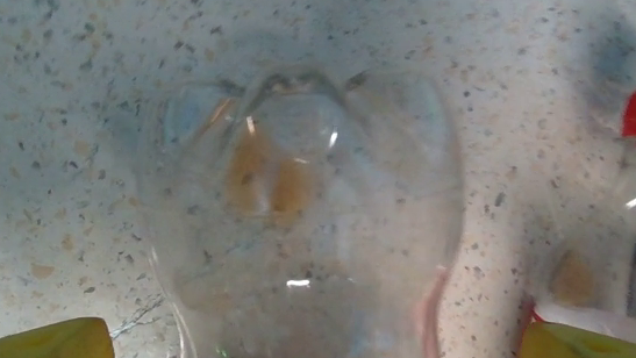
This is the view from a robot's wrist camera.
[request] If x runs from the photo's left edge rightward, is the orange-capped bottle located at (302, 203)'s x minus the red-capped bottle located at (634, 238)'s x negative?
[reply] yes
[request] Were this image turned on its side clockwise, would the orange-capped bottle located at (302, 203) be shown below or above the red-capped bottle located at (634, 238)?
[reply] above
